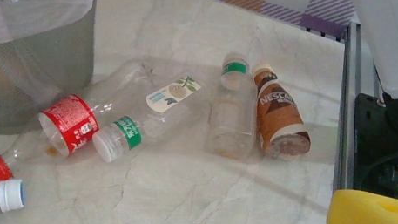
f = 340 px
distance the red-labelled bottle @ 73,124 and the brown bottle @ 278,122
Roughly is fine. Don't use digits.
Two hundred forty-eight millimetres
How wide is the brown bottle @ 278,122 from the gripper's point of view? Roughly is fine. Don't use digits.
Fifty-two millimetres
